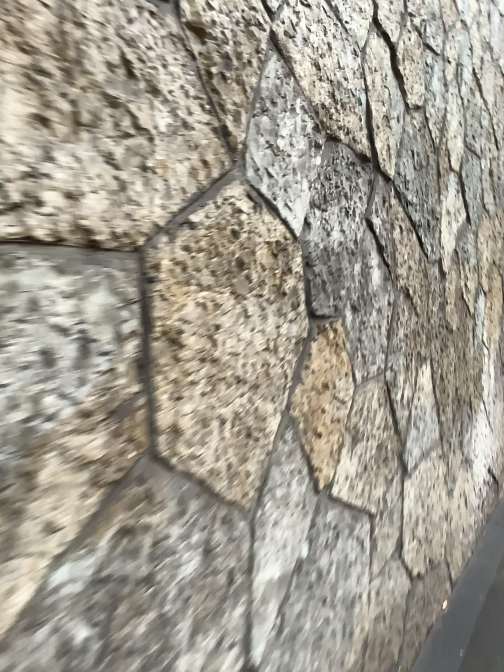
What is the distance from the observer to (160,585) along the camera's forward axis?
2.97ft

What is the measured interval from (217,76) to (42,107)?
414 millimetres

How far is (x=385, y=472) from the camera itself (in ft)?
5.87

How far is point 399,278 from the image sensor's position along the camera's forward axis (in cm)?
187

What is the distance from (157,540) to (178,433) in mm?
173

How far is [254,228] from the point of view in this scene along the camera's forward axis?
1124 mm

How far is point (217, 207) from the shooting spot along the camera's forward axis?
40.2 inches

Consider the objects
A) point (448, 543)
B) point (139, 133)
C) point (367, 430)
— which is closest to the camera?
point (139, 133)

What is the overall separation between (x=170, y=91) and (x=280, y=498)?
33.7 inches

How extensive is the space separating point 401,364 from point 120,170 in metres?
1.33

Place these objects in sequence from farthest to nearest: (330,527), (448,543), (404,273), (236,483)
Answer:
(448,543), (404,273), (330,527), (236,483)

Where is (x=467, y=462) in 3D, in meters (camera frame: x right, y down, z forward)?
(1.04, 0.64, 2.69)

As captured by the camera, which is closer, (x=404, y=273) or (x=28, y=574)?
(x=28, y=574)

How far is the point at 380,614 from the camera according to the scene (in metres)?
1.77

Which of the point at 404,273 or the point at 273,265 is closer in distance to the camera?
the point at 273,265

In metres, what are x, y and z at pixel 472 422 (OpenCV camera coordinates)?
(1.07, 0.46, 2.70)

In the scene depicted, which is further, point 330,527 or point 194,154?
point 330,527

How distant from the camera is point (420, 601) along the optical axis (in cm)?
212

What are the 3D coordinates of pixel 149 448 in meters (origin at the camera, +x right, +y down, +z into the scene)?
(-0.16, 0.19, 0.88)

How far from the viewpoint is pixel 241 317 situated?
1.09m

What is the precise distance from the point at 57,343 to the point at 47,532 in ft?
0.80

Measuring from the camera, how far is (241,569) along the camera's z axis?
1.10 m

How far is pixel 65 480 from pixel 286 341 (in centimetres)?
62
